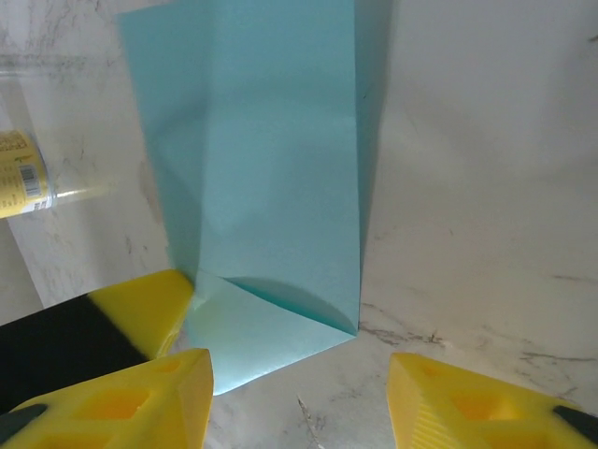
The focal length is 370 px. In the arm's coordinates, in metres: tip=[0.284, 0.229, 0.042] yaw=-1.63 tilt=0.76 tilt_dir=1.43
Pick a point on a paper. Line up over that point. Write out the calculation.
Paper: at (260, 114)
Where the gripper would land: (369, 318)
Error right in the picture ≈ -0.044 m
Error up in the picture ≈ 0.059 m
Picture right, in the arm's axes = (cos(yaw), sin(yaw)) = (cos(-1.63), sin(-1.63)) = (-0.059, -0.998)
Picture up, in the arm's axes = (-sin(yaw), cos(yaw)) = (0.998, -0.059)
Move = error right × picture right + error up × picture up = -0.044 × (-0.059, -0.998) + 0.059 × (0.998, -0.059) = (0.061, 0.040) m
New position = tip + move = (0.284, 0.229) + (0.061, 0.040) = (0.345, 0.269) m
Distance to move = √(0.061² + 0.040²) = 0.073 m
Lined up already (within 0.02 m)? 0.073 ≥ 0.02, so no
